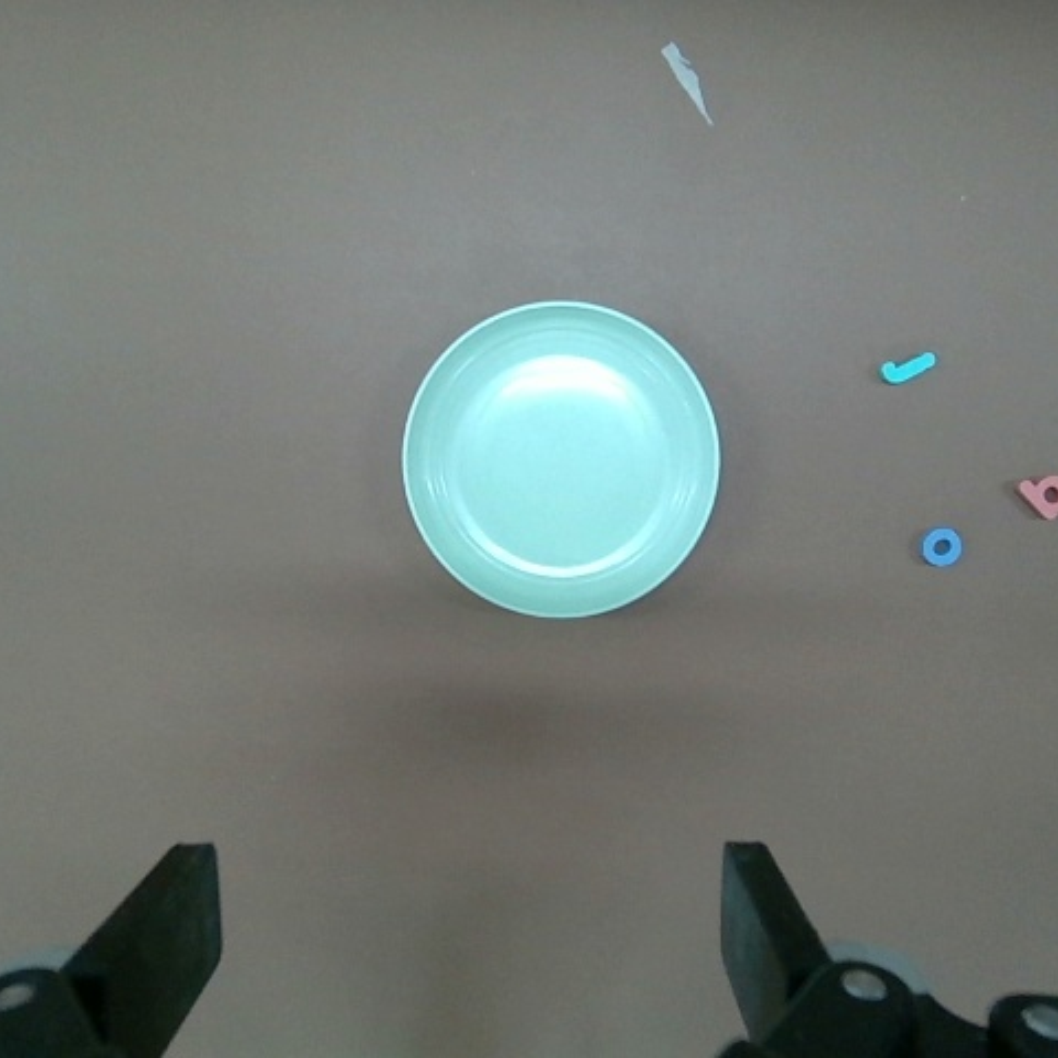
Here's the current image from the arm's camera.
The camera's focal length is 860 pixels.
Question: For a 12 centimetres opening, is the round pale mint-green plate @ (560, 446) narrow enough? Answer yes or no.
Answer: No

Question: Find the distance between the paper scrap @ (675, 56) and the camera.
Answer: 51.9 centimetres

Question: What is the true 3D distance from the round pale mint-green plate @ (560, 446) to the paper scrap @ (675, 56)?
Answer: 24.8 centimetres

